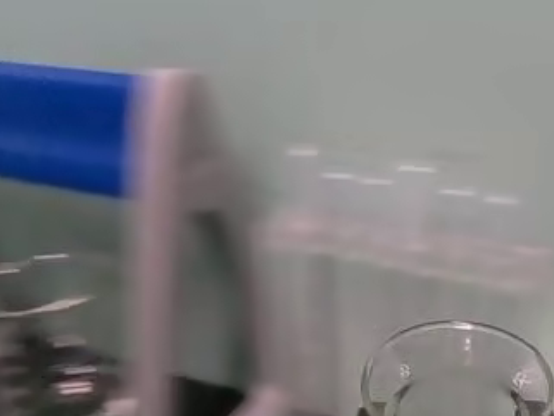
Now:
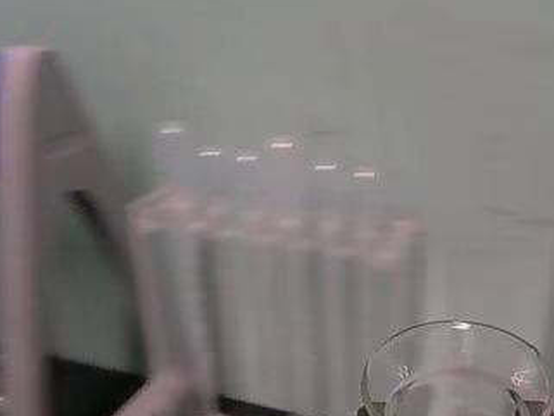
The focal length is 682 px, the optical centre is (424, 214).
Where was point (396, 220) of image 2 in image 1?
[522, 246]
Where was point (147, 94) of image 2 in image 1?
[268, 114]
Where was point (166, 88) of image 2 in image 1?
[287, 110]
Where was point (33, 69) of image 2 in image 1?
[180, 91]
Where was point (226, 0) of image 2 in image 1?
[355, 24]
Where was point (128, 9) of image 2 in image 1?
[255, 32]
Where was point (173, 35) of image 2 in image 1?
[298, 57]
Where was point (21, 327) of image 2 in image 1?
[153, 342]
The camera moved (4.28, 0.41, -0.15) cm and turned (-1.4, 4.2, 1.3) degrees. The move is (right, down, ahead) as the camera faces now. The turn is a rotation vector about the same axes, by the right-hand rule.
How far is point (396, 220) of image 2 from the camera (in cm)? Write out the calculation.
Match in image 1: (522, 246)
Lens distortion: small
Without the rotation = (522, 246) rotated by (1.4, -4.2, -1.3) degrees = (472, 227)
Parallax in x = 472 - 396 = 76 px
Pixels from centre = 472 - 424 = 48 px
Depth = (focal length * move right - pixels from centre * move ahead) / parallax = (682 * 4.28 - 48 * (-0.15)) / 76 = (2918.96 - (-7.2)) / 76 = 2926.16 / 76 = 38.5 cm
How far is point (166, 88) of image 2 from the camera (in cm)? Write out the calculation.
Match in image 1: (287, 110)
Lens distortion: small
Without the rotation = (287, 110) rotated by (1.4, -4.2, -1.3) degrees = (231, 95)
Parallax in x = 231 - 166 = 65 px
Pixels from centre = 231 - 424 = -193 px
Depth = (focal length * move right - pixels from centre * move ahead) / parallax = (682 * 4.28 - (-193) * (-0.15)) / 65 = (2918.96 - 28.95) / 65 = 2890.01 / 65 = 44.5 cm
